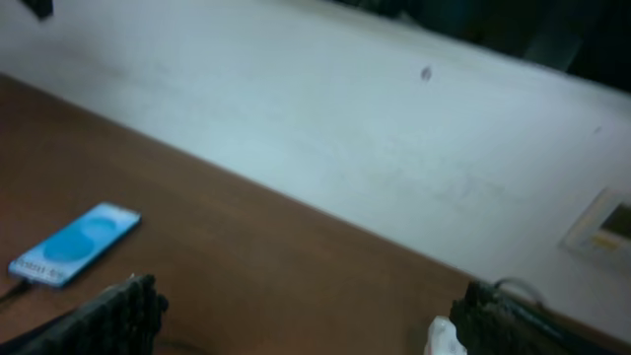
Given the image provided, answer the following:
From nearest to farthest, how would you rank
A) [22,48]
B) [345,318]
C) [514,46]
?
[345,318]
[514,46]
[22,48]

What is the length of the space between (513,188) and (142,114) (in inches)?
31.97

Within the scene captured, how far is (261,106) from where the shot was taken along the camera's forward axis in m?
0.66

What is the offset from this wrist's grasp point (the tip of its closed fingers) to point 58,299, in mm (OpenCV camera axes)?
(-301, 111, 281)

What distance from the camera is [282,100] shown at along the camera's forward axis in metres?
0.65

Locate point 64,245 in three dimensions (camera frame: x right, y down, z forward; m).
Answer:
(-0.341, 0.094, 0.436)

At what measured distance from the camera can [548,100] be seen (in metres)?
0.50

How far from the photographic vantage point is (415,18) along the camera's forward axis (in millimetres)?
533

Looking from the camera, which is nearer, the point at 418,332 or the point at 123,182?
the point at 418,332

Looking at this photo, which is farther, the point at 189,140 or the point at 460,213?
the point at 189,140

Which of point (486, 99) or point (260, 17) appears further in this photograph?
point (260, 17)

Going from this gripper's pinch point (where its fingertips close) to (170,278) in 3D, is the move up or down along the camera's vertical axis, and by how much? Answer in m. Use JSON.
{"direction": "down", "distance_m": 0.108}

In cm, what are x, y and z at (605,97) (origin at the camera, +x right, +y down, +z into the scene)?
(44.9, -12.2, 48.6)

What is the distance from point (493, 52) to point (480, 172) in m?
0.20

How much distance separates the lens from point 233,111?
0.69 meters

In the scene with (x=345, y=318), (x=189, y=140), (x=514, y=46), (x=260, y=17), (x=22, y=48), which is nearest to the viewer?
(x=345, y=318)

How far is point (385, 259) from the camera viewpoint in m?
0.62

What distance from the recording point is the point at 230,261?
1.652 ft

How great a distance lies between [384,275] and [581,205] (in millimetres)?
358

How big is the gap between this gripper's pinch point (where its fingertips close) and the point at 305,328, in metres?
0.38

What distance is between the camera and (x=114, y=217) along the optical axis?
50.7 cm

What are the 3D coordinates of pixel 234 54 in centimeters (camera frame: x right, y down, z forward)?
(-15.8, -24.5, 64.1)

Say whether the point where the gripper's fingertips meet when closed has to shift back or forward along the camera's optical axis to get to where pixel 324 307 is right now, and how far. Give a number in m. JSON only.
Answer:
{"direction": "forward", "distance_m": 0.383}

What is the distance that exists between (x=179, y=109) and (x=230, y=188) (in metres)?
0.22

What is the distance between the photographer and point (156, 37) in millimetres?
682

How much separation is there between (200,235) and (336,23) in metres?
0.43

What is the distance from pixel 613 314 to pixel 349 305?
0.52 meters
